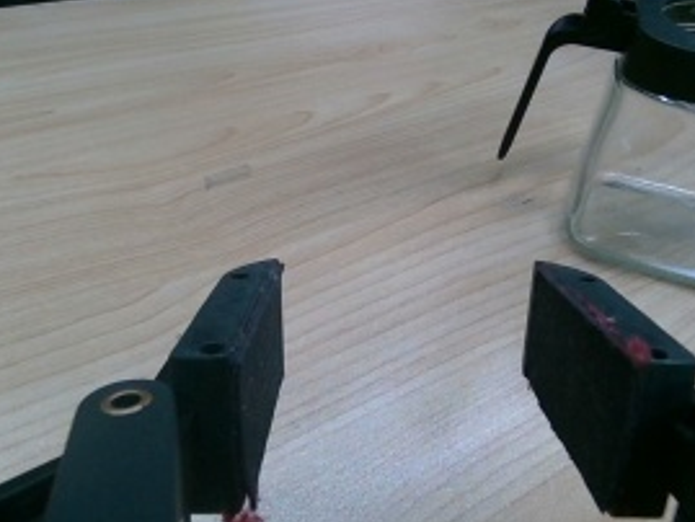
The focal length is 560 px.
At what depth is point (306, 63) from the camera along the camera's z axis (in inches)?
13.55

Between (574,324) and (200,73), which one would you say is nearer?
(574,324)

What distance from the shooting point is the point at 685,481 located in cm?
6.7

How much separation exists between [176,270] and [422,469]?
4.37 inches

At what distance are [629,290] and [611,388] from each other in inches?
5.68

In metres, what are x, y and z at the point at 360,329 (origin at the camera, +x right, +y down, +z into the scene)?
(0.004, 0.023, 0.183)

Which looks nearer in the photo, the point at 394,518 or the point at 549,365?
the point at 549,365

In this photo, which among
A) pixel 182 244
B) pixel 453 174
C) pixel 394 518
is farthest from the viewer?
pixel 453 174

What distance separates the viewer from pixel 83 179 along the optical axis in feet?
0.793

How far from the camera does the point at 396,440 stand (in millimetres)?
153

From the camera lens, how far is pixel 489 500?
14.1 centimetres

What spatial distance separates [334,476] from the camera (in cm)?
14.4

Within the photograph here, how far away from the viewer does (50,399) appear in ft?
0.521

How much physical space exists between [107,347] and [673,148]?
0.628 feet

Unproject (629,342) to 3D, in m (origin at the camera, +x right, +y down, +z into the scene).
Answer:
(0.038, 0.011, 0.074)

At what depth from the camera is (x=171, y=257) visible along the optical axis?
20.7 centimetres

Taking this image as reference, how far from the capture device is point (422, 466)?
0.483 feet

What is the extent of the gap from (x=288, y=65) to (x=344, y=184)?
13.2 centimetres

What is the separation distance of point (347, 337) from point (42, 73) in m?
0.259

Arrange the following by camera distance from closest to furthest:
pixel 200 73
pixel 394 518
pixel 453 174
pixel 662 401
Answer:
pixel 662 401
pixel 394 518
pixel 453 174
pixel 200 73

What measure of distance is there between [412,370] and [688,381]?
10.7 centimetres

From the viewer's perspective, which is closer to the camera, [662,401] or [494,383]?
[662,401]

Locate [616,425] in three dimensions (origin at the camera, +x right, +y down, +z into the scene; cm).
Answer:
(3.6, 2.2, 7.4)
